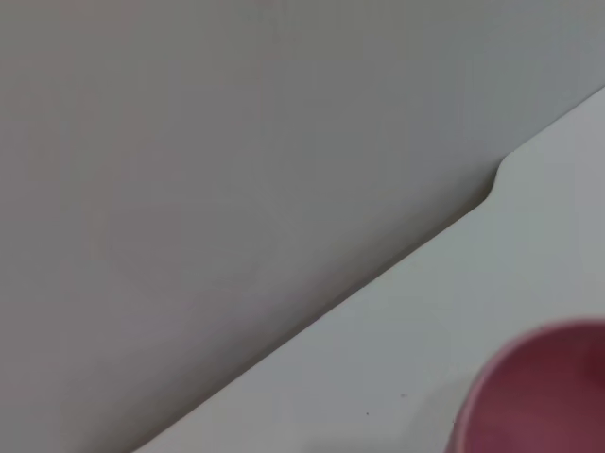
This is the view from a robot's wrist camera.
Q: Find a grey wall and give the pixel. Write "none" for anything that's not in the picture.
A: (236, 141)
